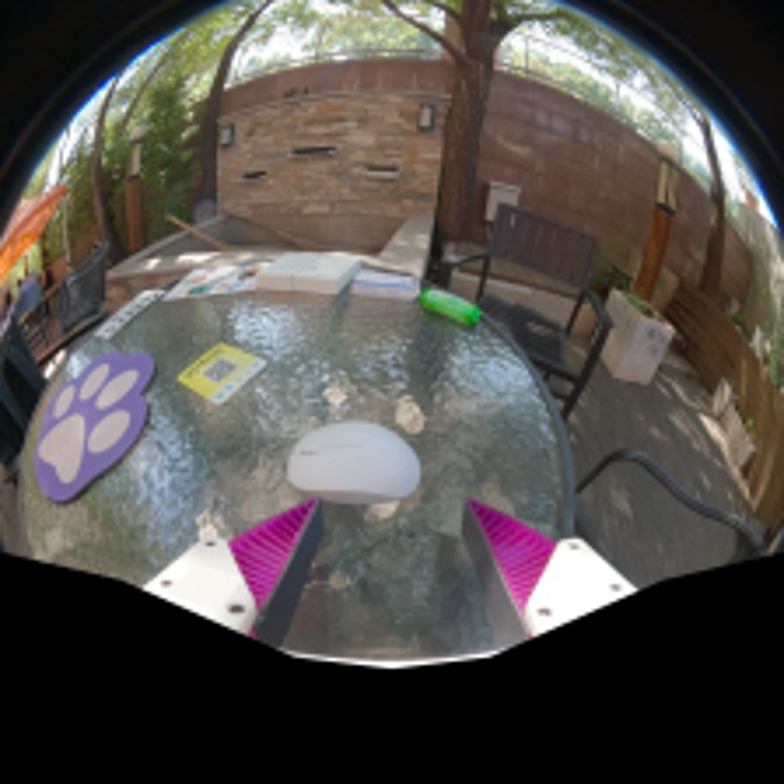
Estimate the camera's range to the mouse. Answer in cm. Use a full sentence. The camera's distance to the mouse comes out to 20.4 centimeters.
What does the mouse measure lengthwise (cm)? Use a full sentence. Physically, the mouse is about 9.3 centimeters in length.
